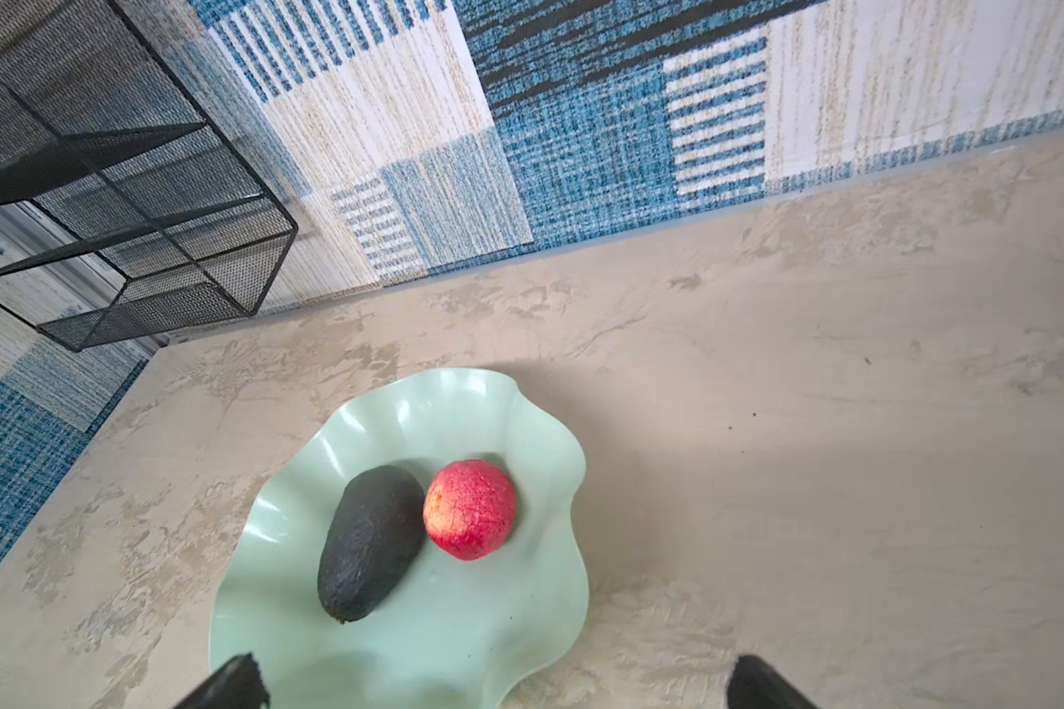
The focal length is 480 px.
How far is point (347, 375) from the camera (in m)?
0.48
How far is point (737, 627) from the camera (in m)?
0.23
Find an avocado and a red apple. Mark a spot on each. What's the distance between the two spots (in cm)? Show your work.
Avocado: pixel (378, 533), depth ~ 29.1 cm
Red apple: pixel (472, 497), depth ~ 27.6 cm
Difference across the image ~ 6.2 cm
Depth difference = 29.1 - 27.6 = 1.5 cm
Straight-line distance = sqrt(difference across the image**2 + depth difference**2) = sqrt(6.2**2 + 1.5**2) = 6.4 cm
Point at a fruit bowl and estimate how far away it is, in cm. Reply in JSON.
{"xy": [387, 689], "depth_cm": 27.5}
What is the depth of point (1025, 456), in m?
0.22
